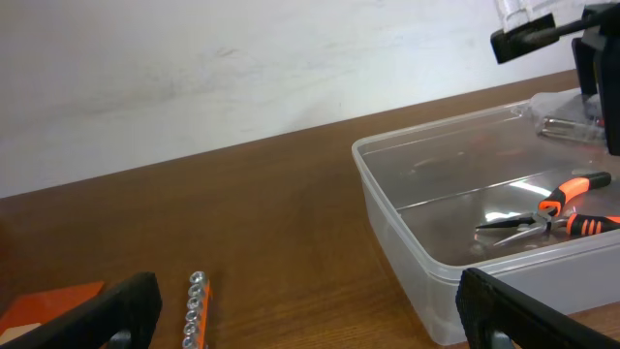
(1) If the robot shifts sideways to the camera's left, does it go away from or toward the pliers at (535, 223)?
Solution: Away from.
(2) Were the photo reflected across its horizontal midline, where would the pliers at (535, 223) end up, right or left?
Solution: Right.
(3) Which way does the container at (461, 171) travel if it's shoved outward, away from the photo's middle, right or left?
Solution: Right.
